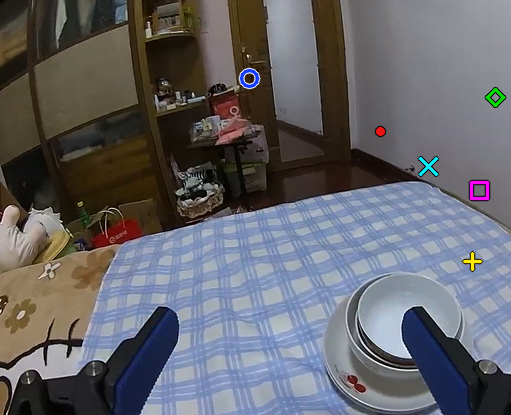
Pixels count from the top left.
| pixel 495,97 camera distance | 84.1 cm |
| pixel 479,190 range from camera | 108.1 cm |
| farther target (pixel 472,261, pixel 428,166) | pixel 428,166 |
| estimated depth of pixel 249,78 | 191.3 cm |
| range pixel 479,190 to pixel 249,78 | 171.2 cm |
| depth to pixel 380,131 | 190.2 cm |
